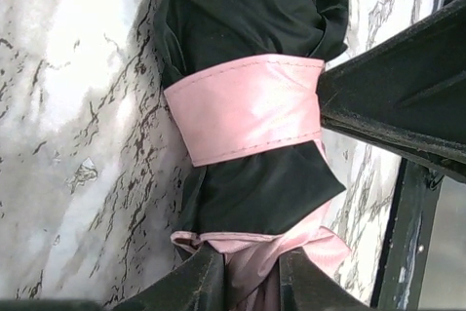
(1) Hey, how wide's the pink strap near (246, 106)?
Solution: Somewhere near 29 millimetres.
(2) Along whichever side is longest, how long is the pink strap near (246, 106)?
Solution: Probably 49 millimetres.
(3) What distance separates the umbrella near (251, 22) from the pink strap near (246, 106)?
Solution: About 30 millimetres.
